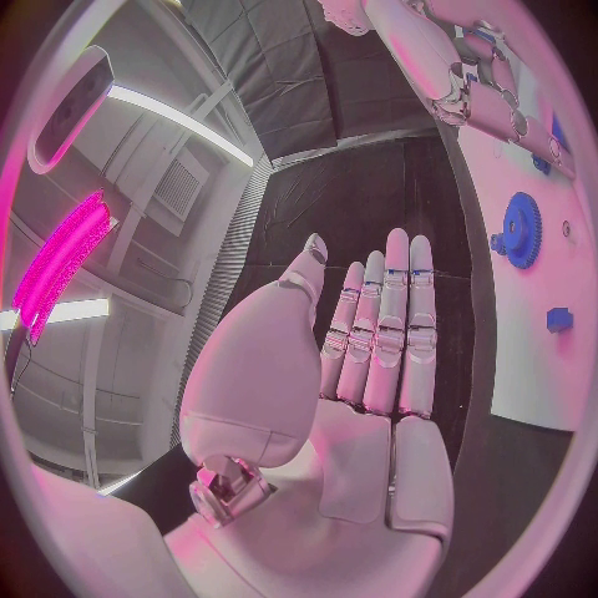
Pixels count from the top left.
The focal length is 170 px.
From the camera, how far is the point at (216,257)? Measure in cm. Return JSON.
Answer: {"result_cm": 181.3}
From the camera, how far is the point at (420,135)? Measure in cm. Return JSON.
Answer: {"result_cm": 73.4}
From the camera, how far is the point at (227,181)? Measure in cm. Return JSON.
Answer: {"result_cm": 201.8}
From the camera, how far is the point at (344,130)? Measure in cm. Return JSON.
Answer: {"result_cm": 104.4}
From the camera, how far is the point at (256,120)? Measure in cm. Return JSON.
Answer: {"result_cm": 105.7}
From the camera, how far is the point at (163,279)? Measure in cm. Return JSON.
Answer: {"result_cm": 157.4}
